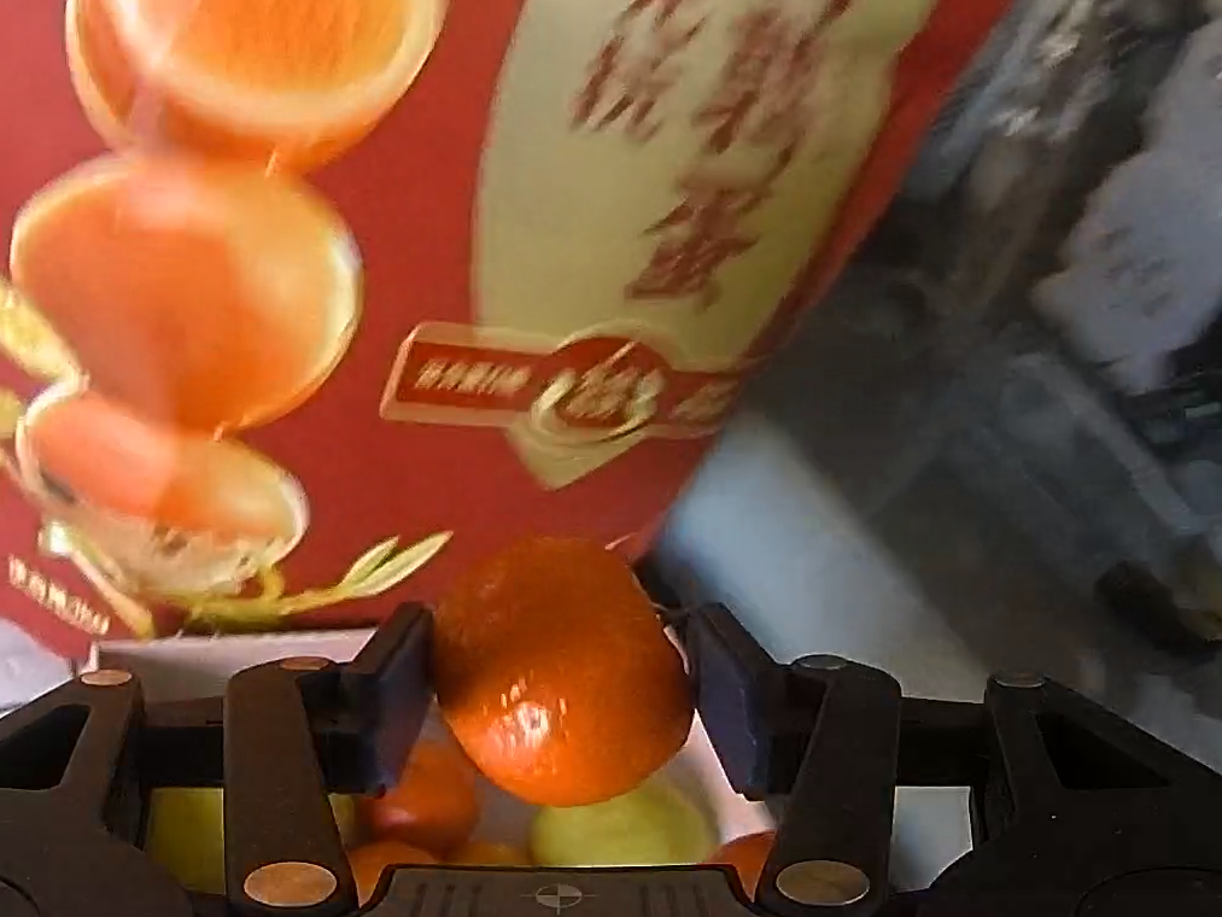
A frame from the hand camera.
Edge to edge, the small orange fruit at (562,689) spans 4 centimetres.
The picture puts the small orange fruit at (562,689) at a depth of 13 centimetres.
